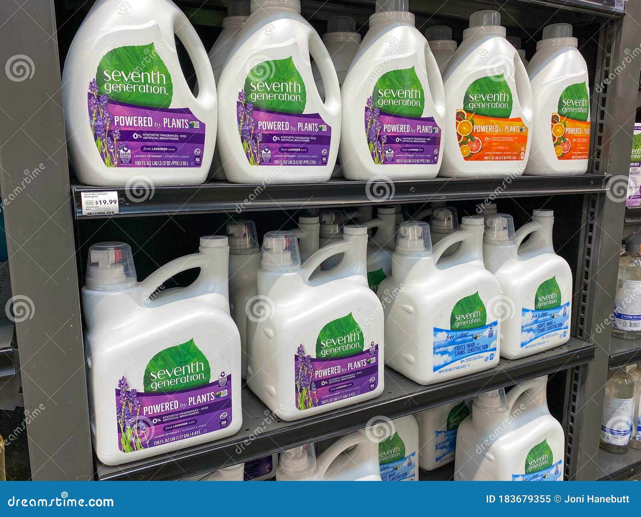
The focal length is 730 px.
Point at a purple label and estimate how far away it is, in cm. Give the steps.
Location: (146, 134)
Edges: (89, 122), (203, 146)
Size in pixels = √((203 - 89)² + (146 - 122)²) = 116 px
Real size ≈ 14.9 cm
Distance = focal length · real size / size in pixels = 730 · 14.9 / 116 = 93.8 cm
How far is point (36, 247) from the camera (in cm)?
88.3
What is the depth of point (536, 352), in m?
1.327
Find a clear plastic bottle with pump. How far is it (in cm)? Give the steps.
Location: (617, 413)
Edges: (613, 452), (622, 368)
Size in pixels = √((622 - 613)² + (452 - 368)²) = 84 px
Real size ≈ 17.7 cm
Distance = focal length · real size / size in pixels = 730 · 17.7 / 84 = 153.8 cm
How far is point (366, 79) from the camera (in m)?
1.068
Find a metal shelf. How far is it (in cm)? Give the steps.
Location: (329, 193)
Edges: (75, 204), (605, 181)
Size in pixels = √((605 - 75)² + (204 - 181)²) = 530 px
Real size ≈ 74.5 cm
Distance = focal length · real size / size in pixels = 730 · 74.5 / 530 = 102.6 cm
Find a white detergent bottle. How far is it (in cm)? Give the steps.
Location: (159, 353)
Edges: (159, 269), (162, 453)
Size in pixels = √((162 - 159)² + (453 - 269)²) = 184 px
Real size ≈ 24.8 cm
Distance = focal length · real size / size in pixels = 730 · 24.8 / 184 = 98.4 cm
